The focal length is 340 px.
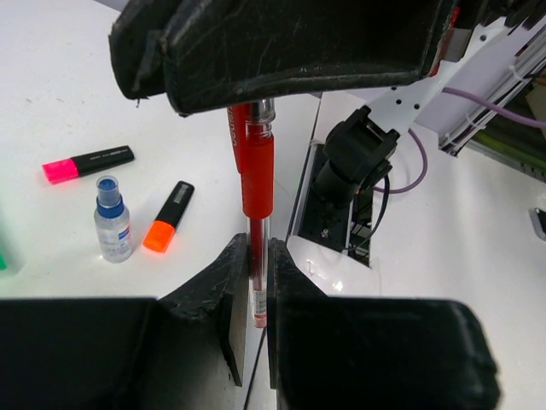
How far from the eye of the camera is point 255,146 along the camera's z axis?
9.5cm

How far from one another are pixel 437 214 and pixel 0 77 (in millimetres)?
714

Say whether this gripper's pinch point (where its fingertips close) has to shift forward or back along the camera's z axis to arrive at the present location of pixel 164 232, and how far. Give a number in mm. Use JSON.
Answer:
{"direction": "forward", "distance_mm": 246}

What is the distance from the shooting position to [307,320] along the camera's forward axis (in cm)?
3.3

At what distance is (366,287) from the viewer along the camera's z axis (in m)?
0.46

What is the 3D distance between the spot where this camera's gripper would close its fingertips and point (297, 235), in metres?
0.32

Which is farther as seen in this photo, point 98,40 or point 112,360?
point 98,40

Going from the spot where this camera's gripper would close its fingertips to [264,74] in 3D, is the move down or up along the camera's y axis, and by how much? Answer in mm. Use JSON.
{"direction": "up", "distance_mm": 43}

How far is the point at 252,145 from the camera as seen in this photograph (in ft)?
0.31

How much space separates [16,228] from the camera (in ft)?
1.18

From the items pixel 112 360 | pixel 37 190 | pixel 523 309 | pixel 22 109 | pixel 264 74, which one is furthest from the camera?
pixel 523 309

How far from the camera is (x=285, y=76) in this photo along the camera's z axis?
7.1 centimetres

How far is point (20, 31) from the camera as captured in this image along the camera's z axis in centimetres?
52.6

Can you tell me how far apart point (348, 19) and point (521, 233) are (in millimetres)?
735

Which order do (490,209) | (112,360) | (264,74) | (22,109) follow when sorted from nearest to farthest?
(112,360) < (264,74) < (22,109) < (490,209)

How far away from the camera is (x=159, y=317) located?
3.6 cm

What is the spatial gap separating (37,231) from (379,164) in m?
0.40

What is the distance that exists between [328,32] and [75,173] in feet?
1.37

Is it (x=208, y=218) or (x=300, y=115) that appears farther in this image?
(x=300, y=115)

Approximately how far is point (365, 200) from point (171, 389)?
540mm

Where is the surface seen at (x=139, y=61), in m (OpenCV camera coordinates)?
(-0.025, -0.028, 0.063)

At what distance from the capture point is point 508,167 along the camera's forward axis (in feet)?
2.51

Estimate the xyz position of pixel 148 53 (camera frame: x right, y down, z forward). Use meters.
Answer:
(-0.024, -0.029, 0.063)

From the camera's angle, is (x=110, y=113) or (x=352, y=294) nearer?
(x=352, y=294)

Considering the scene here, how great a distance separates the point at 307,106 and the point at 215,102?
0.62 metres

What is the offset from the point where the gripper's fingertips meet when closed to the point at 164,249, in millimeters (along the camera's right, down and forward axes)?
(-122, 32, 244)

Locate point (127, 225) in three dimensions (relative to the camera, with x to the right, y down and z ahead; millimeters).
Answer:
(-144, 18, 330)
